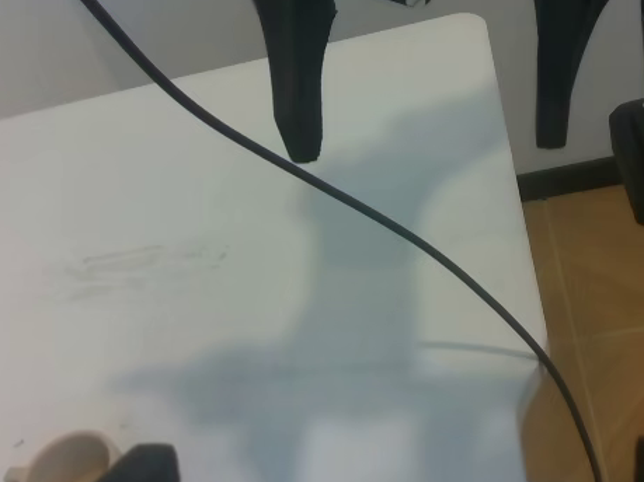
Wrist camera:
Question: depth from camera for the spot at 378,400
Answer: It's about 0.457 metres away.

Question: Is the spot at 220,397 less than 1 metre out from the lens? True or false?
Answer: true

Question: Say the depth of the spot at 383,430.
Answer: Its depth is about 0.443 metres.

Question: Report the depth value at the spot at 594,317.
Answer: Somewhere near 1.395 metres.

Question: Guess how far the spot at 432,107 is from the lens.
Answer: Looks like 0.616 metres.

Question: From this vantage point, how far off is the spot at 41,362?
Answer: Approximately 0.554 metres.

